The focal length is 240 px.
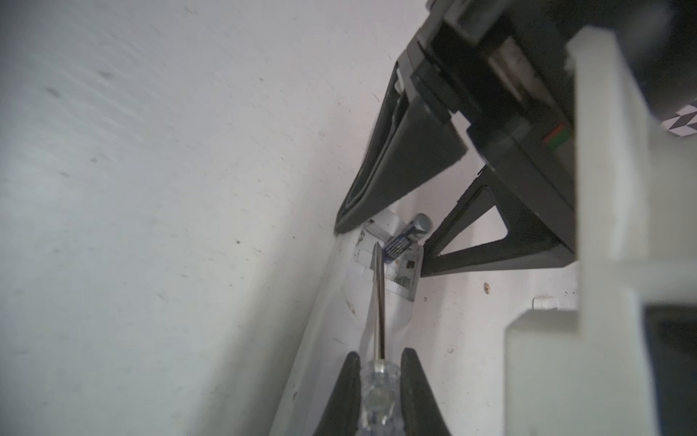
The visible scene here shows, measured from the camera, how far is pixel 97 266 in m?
0.077

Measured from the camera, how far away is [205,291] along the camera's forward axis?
94 millimetres

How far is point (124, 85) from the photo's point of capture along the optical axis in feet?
0.281

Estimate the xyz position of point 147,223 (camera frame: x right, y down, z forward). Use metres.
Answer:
(-0.079, -0.002, 0.085)

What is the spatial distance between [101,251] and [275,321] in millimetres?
63

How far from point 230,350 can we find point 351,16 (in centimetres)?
19.2

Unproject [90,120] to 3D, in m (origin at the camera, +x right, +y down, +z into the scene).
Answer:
(-0.092, -0.033, 0.080)

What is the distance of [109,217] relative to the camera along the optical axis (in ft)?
0.262

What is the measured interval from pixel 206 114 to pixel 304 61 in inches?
2.42

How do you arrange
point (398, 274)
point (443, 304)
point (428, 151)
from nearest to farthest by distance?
1. point (428, 151)
2. point (398, 274)
3. point (443, 304)

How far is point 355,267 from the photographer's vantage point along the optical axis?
12.3 centimetres

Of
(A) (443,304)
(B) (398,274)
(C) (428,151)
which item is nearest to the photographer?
(C) (428,151)

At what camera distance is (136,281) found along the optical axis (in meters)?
0.082

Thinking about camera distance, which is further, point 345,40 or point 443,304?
point 443,304

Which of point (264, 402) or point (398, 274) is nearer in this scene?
point (264, 402)

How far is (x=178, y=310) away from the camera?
88 millimetres

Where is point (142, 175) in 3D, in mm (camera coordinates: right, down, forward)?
(-81, -18, 86)

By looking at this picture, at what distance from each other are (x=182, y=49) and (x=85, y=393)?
116 mm

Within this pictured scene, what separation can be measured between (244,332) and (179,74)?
0.331ft

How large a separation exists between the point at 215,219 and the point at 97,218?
0.105ft

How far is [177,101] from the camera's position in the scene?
94mm

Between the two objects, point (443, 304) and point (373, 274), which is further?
point (443, 304)

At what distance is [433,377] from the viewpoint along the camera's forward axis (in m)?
0.172
